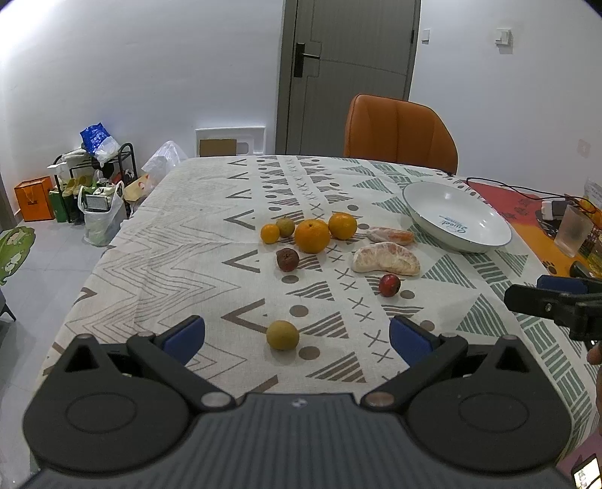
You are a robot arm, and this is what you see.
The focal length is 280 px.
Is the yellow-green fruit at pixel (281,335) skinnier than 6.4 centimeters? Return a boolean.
True
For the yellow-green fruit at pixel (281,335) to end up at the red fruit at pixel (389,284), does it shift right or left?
right
